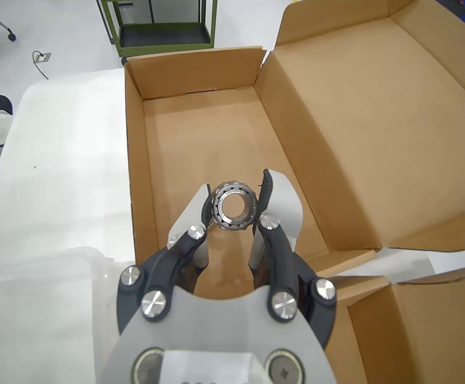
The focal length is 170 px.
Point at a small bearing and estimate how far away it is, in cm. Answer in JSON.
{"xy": [228, 188], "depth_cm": 12.1}
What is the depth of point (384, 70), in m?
0.207
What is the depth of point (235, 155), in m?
0.251
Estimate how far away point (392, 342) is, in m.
0.128
